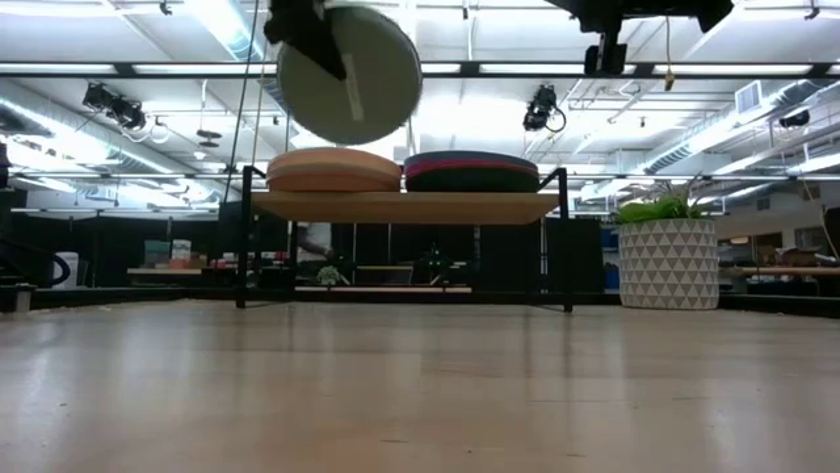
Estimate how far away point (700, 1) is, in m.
0.472
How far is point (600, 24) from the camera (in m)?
0.466
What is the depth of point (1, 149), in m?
0.408
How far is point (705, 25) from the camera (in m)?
0.495
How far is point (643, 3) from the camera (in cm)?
45.2
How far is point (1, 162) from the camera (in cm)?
40.3
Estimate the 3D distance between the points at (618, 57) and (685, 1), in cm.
9.6
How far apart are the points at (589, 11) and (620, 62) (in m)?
0.064
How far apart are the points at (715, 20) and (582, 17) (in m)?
0.150
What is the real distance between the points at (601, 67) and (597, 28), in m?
0.044
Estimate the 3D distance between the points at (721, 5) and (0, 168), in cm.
76.0
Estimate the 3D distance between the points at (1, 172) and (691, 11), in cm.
73.5
